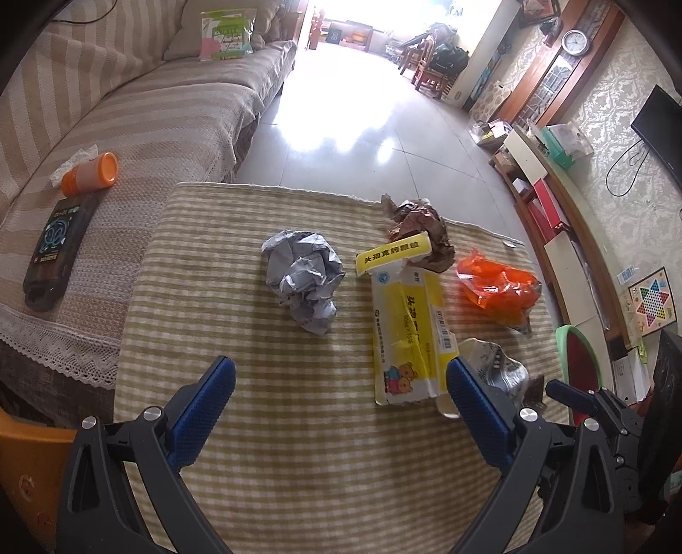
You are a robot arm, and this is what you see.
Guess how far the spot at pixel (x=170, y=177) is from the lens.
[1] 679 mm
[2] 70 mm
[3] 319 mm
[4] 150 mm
3
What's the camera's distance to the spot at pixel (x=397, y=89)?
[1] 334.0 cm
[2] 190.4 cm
2
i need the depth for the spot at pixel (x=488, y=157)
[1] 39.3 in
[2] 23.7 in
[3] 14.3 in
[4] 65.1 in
4
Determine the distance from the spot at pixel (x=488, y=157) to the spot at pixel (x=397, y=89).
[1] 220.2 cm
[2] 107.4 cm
2
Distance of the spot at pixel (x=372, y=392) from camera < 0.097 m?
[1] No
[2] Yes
1
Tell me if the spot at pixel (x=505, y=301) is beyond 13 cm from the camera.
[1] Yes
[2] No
1
